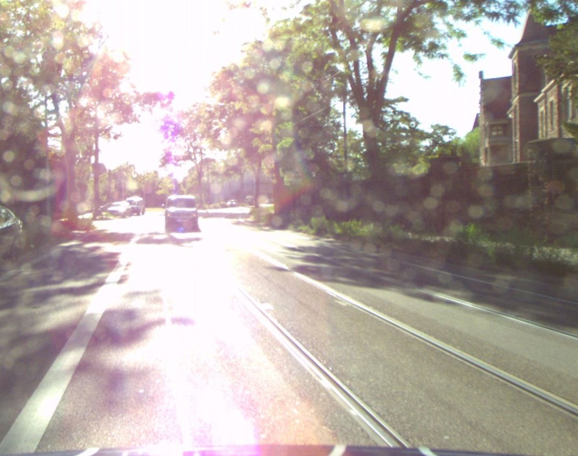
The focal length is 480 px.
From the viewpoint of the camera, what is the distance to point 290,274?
1093 centimetres

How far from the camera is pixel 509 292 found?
952 centimetres

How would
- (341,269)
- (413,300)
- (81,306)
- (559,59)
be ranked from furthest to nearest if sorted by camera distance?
(559,59) → (341,269) → (413,300) → (81,306)

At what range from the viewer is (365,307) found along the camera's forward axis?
7866 millimetres

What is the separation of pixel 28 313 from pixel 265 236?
1465 cm

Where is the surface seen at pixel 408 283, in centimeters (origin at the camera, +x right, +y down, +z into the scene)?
(212, 106, 1020)

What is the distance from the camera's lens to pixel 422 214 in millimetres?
20547

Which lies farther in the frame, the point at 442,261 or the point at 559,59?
the point at 559,59

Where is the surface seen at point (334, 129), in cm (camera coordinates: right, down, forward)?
(566, -1468, 7450)

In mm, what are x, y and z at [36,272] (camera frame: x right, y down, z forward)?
(-6330, 1131, 10905)

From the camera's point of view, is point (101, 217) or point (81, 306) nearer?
point (81, 306)

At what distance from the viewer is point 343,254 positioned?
49.0 feet

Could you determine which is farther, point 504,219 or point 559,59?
point 559,59

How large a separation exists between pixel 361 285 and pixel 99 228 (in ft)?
71.7

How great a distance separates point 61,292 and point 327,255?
8.03m

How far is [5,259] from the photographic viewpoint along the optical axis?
469 inches

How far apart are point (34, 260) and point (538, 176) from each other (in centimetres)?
1434

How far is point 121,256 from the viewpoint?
13.7 meters

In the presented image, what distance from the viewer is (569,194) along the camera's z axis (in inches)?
553

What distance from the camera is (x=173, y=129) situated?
69898 millimetres

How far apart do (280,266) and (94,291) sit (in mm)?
4836

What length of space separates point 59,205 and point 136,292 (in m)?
32.4

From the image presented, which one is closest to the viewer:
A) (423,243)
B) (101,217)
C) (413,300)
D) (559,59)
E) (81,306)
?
(81,306)
